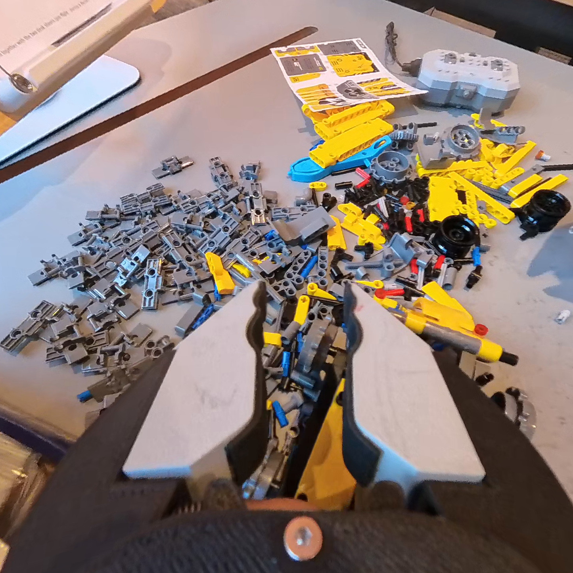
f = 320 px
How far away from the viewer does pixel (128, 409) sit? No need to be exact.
8 centimeters
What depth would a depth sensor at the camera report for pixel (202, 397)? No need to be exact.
8 centimeters
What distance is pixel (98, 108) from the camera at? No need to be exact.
38 centimeters
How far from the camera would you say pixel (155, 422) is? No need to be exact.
7 centimeters
